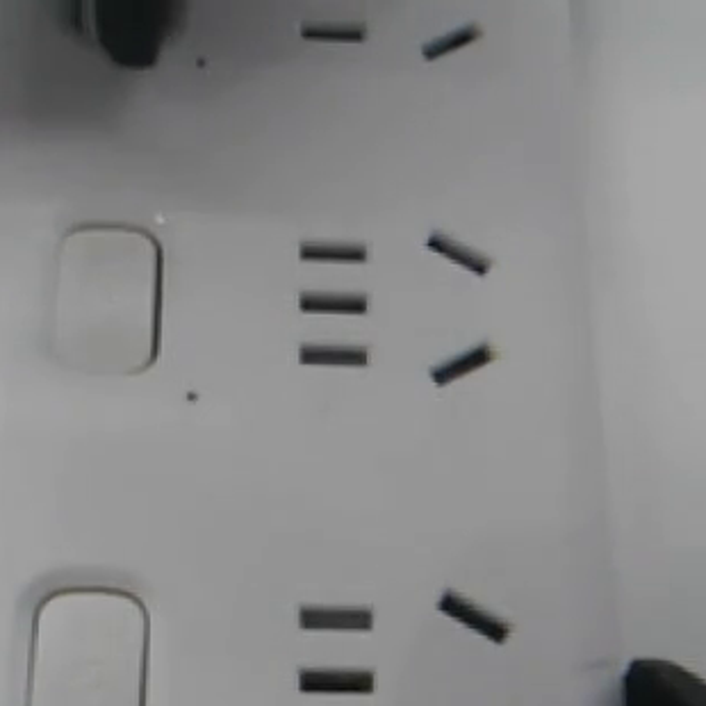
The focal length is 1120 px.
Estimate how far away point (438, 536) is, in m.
0.112
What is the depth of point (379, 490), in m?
0.114
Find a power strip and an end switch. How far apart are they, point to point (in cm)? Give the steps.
Power strip: pixel (272, 454), depth ≈ 11.4 cm
End switch: pixel (87, 675), depth ≈ 10.7 cm
Difference in the image plane ≈ 2.8 cm
Depth difference = 11.4 - 10.7 = 0.7 cm
Distance = sqrt(difference in the image plane^2 + depth difference^2) = sqrt(2.8^2 + 0.7^2) = 2.9 cm
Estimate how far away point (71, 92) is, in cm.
12.5
